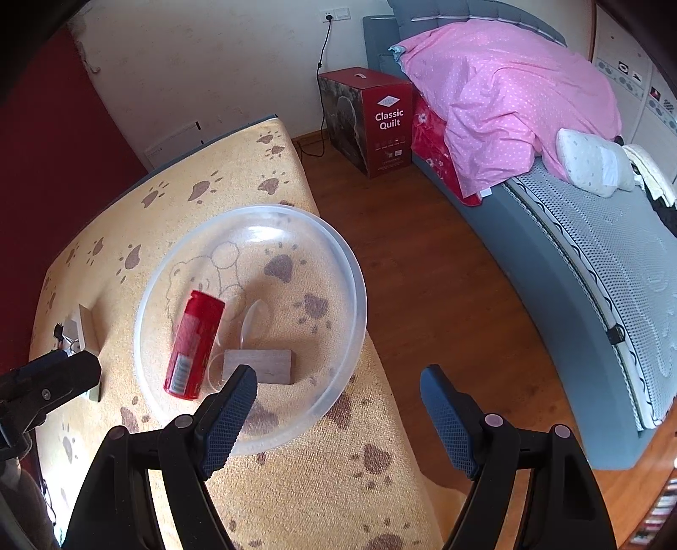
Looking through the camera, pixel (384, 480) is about 15.9 cm away.
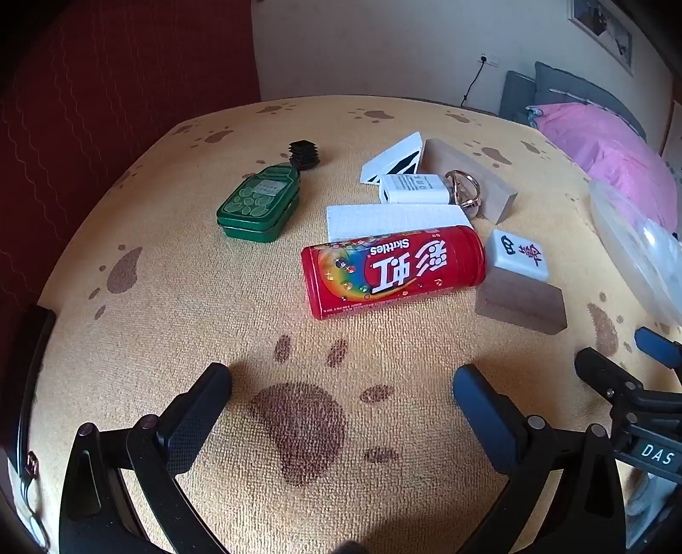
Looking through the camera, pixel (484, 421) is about 7.5 cm away.
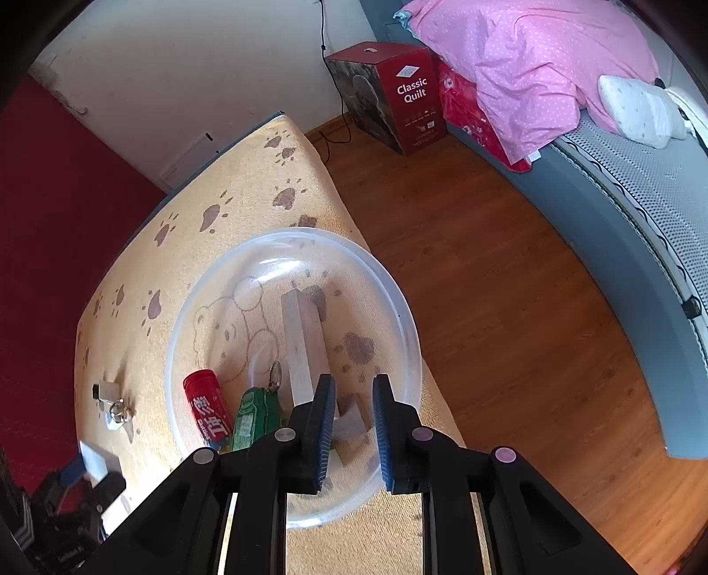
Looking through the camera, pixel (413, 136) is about 108.6 cm away.
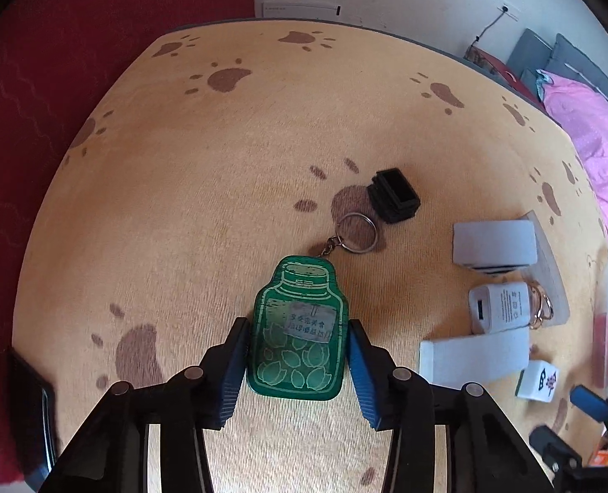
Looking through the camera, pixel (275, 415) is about 10.9 cm away.
